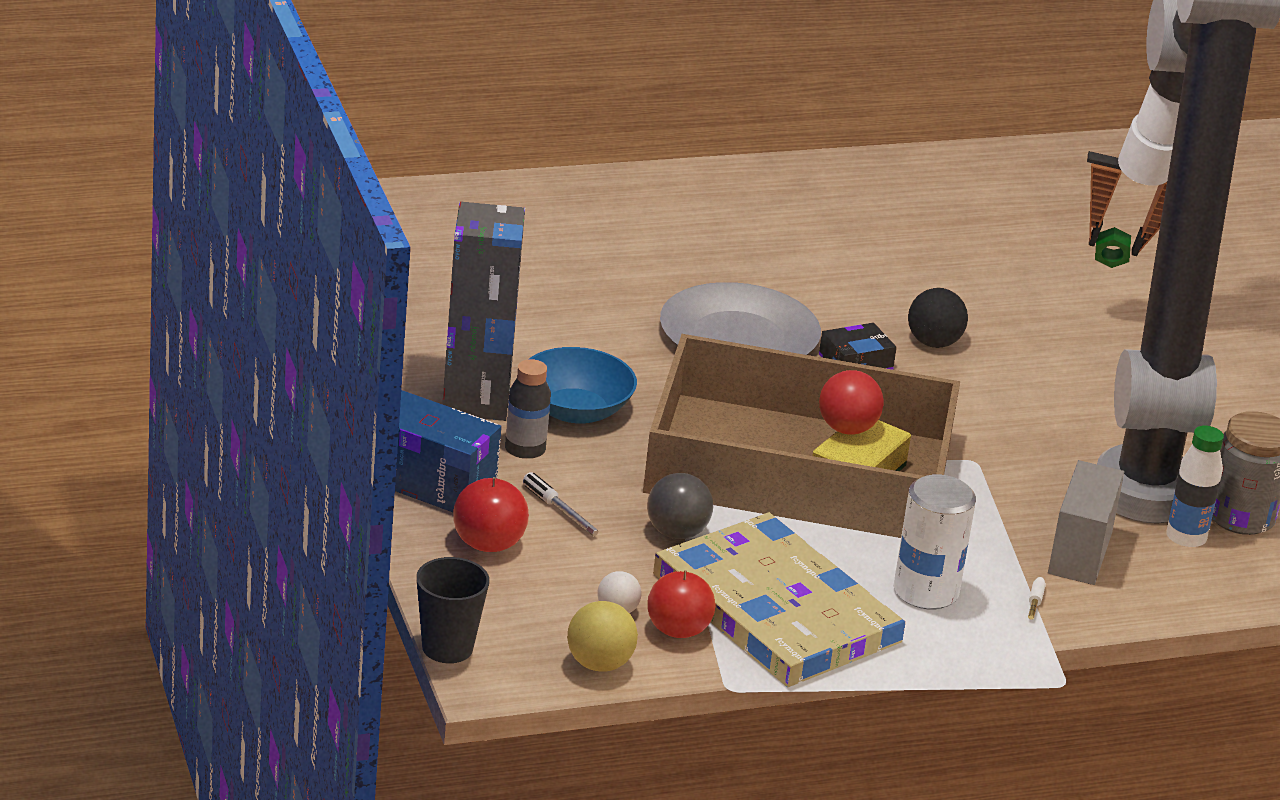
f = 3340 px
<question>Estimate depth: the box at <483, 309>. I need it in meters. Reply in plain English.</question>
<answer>The depth of the box at <483, 309> is 3.5 metres.</answer>
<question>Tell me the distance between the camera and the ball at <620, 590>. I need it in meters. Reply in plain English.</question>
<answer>By my estimate, the ball at <620, 590> is 3.2 metres from the camera.</answer>
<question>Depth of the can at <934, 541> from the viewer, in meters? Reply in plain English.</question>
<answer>The distance from the camera to the can at <934, 541> is 3.3 metres.</answer>
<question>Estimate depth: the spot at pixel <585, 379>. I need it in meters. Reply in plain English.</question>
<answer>The distance from the camera to the spot at pixel <585, 379> is 3.6 metres.</answer>
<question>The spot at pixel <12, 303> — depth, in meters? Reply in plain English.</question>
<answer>The spot at pixel <12, 303> lies at roughly 4.8 metres from the camera.</answer>
